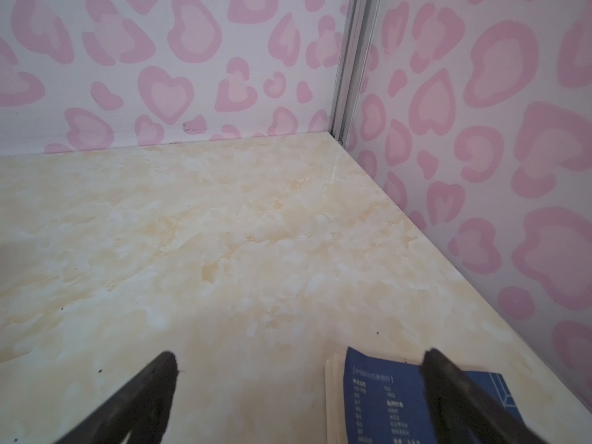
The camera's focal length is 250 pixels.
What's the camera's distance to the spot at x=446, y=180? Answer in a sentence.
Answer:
The distance between the lens and the spot at x=446, y=180 is 323 mm.
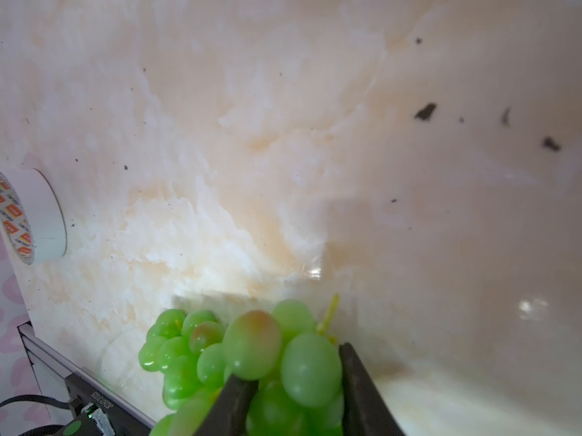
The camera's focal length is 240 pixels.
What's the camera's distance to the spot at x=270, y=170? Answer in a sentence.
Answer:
The distance between the lens and the spot at x=270, y=170 is 113 mm.
